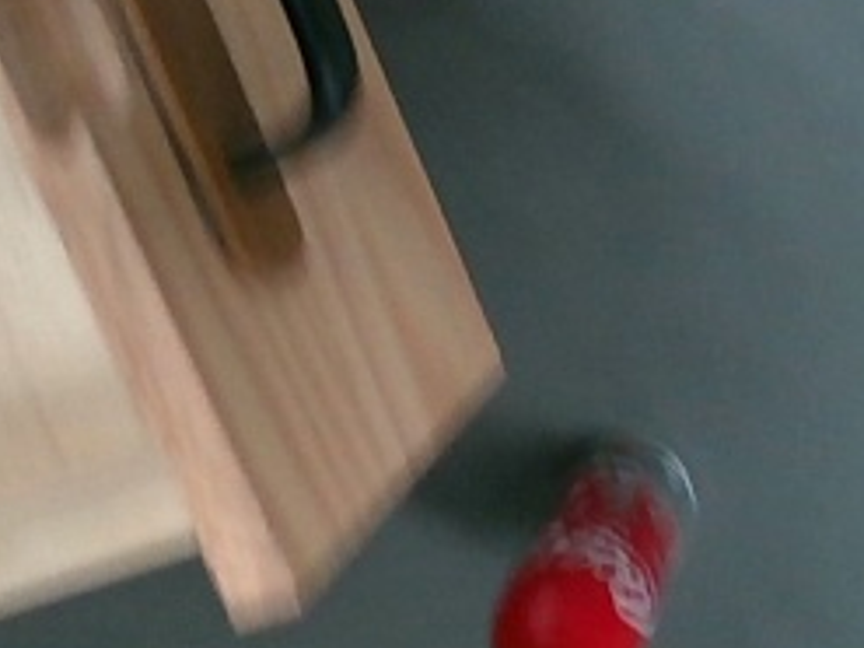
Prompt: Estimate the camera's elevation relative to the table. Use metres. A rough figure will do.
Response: approx. 0.51m

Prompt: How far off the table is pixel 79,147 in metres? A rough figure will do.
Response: approx. 0.32m

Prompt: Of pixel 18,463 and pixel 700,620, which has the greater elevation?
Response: pixel 18,463

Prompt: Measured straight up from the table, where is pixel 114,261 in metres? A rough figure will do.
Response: approx. 0.32m

